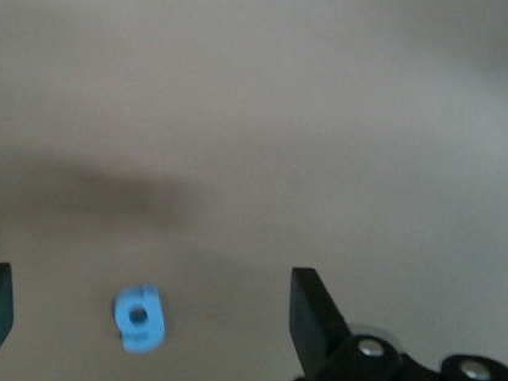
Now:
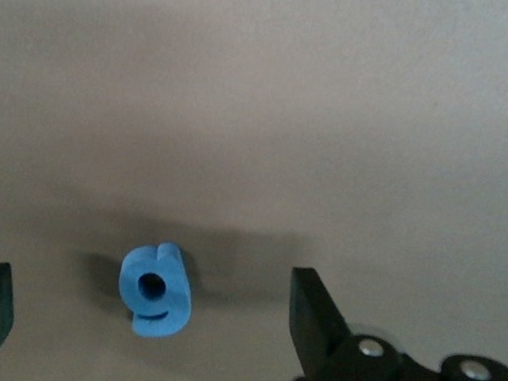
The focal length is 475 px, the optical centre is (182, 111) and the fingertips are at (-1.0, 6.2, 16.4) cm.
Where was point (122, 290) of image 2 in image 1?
[117, 318]
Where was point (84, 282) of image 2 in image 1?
[90, 313]
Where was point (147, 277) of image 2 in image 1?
[134, 310]
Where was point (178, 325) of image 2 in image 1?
[156, 343]
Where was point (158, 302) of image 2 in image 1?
[141, 327]
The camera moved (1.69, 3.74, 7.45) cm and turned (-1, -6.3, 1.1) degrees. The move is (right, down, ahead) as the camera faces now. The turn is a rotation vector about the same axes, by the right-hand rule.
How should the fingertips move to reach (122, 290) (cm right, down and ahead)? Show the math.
Match in image 1: (117, 318)
Lens distortion: small
With the camera's turn undone = (117, 318) rotated by (1, 6.3, -1.1) degrees = (174, 307)
Disparity in x = 174 − 122 = 52 px
Pixels from centre = 174 − 182 = -8 px
Depth = (focal length × move right − pixels from centre × move ahead) / disparity = (475 × 1.69 − (-8) × 7.45) / 52 = (802.75 − (-59.6)) / 52 = 862.35 / 52 = 16.6 cm
Right of the camera = (x − centre x) × depth / focal length = (122 − 182) × 16.6 / 475 = -2.1 cm
Down from the camera = (y − centre y) × depth / focal length = (290 − 111) × 16.6 / 475 = 6.3 cm
Offset = (right, down, depth) − fingertips = (-2.1, 6.3, 16.6) − (-1.0, 6.2, 16.4) = (-1.1, 0.1, 0.2) cm
Between the fingers? yes
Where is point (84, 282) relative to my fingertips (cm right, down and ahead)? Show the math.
Match in image 1: (90, 313)
Lens distortion: small
With the camera's turn undone = (90, 313) rotated by (1, 6.3, -1.1) degrees = (147, 302)
Disparity in x = 147 − 84 = 63 px
Pixels from centre = 147 − 182 = -35 px
Depth = (focal length × move right − pixels from centre × move ahead) / disparity = (475 × 1.69 − (-35) × 7.45) / 63 = (802.75 − (-260.75)) / 63 = 1063.5 / 63 = 16.9 cm
Right of the camera = (x − centre x) × depth / focal length = (84 − 182) × 16.9 / 475 = -3.5 cm
Down from the camera = (y − centre y) × depth / focal length = (282 − 111) × 16.9 / 475 = 6.1 cm
Offset = (right, down, depth) − fingertips = (-3.5, 6.1, 16.9) − (-1.0, 6.2, 16.4) = (-2.5, -0.1, 0.5) cm
Between the fingers? maybe
